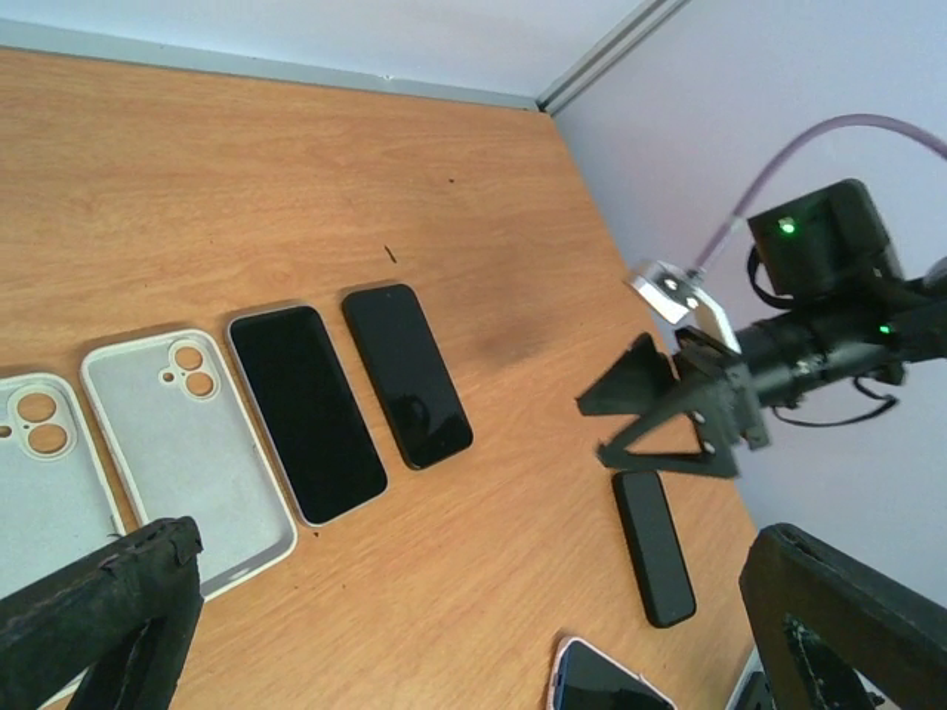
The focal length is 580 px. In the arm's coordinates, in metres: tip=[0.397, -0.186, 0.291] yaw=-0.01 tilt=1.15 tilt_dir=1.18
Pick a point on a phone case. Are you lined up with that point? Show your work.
Phone case: pixel (182, 440)
Where the gripper would land, going straight down: (110, 649)
Error right in the image ≈ 0.004 m
Error up in the image ≈ 0.108 m
Image right, in the arm's axes = (cos(yaw), sin(yaw)) = (cos(-0.01), sin(-0.01)) = (1.000, -0.010)
Image up, in the arm's axes = (-sin(yaw), cos(yaw)) = (0.010, 1.000)
Move = error right · image right + error up · image up = 0.004 · (1.000, -0.010) + 0.108 · (0.010, 1.000) = (0.005, 0.108) m
Target = tip + move = (0.397, -0.186) + (0.005, 0.108) = (0.402, -0.078) m
Length of the move = √(0.005² + 0.108²) = 0.108 m
Lined up (within 0.02 m)? 0.108 ≥ 0.02, so no
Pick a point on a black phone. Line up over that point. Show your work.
Black phone: pixel (304, 398)
Where the gripper would land, going straight down: (110, 649)
Error right in the image ≈ 0.069 m
Error up in the image ≈ 0.156 m
Image right, in the arm's axes = (cos(yaw), sin(yaw)) = (cos(-0.01), sin(-0.01)) = (1.000, -0.010)
Image up, in the arm's axes = (-sin(yaw), cos(yaw)) = (0.010, 1.000)
Move = error right · image right + error up · image up = 0.069 · (1.000, -0.010) + 0.156 · (0.010, 1.000) = (0.071, 0.155) m
Target = tip + move = (0.397, -0.186) + (0.071, 0.155) = (0.468, -0.031) m
Length of the move = √(0.071² + 0.155²) = 0.170 m
Lined up already (within 0.02 m)? 0.170 ≥ 0.02, so no
